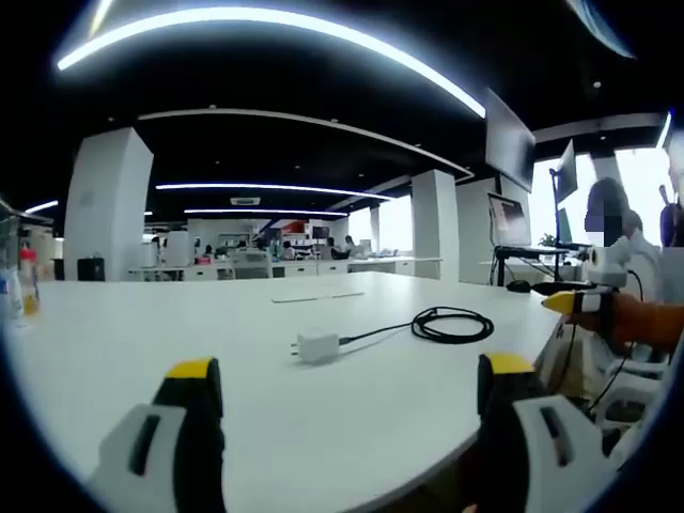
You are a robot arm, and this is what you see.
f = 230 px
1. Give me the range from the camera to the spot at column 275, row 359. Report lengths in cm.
approximately 27 centimeters
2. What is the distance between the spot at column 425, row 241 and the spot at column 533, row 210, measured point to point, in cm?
approximately 242 centimeters
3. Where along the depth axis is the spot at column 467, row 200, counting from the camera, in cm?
approximately 469 centimeters
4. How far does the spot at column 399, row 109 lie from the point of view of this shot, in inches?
approximately 100 inches
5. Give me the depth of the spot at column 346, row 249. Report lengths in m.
approximately 3.85 meters
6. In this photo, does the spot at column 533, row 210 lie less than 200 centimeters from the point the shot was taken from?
nope
